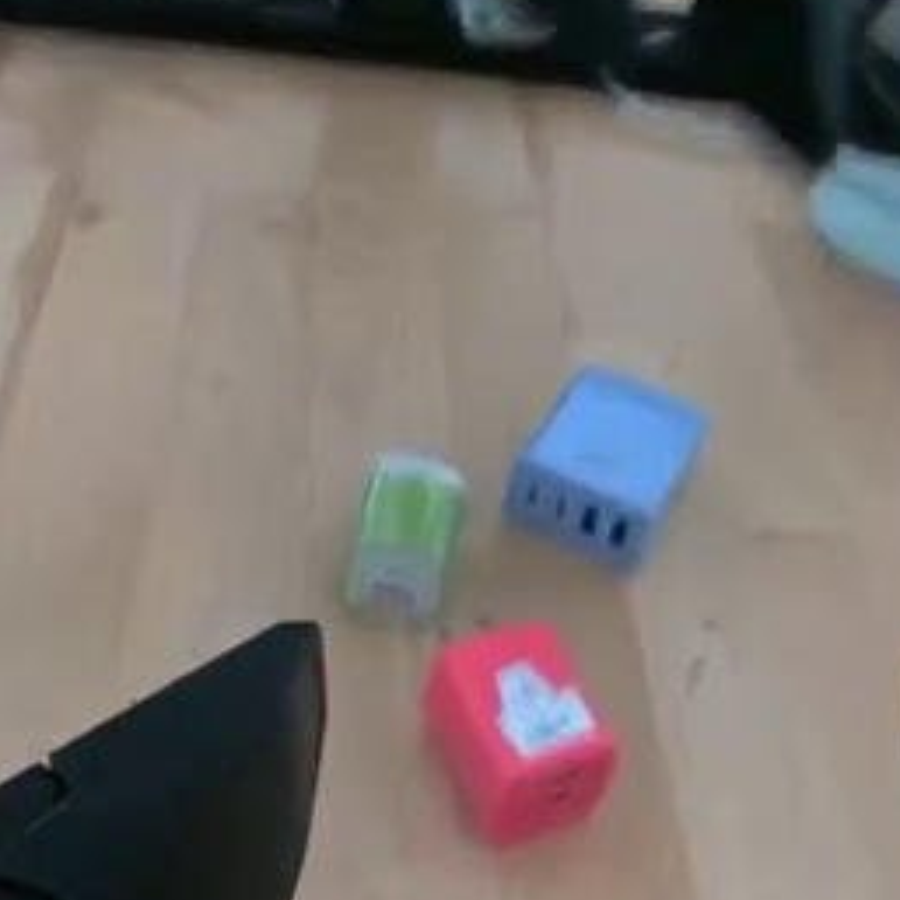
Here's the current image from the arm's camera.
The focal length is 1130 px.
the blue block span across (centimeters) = 4.3
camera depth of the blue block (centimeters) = 32.8
